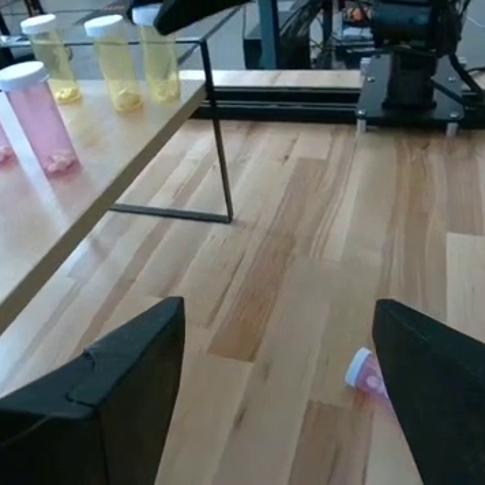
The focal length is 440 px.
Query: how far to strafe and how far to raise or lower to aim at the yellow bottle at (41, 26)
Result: 16.3 cm left, 9.5 cm up
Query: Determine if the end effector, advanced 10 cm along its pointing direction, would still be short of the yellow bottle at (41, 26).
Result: yes
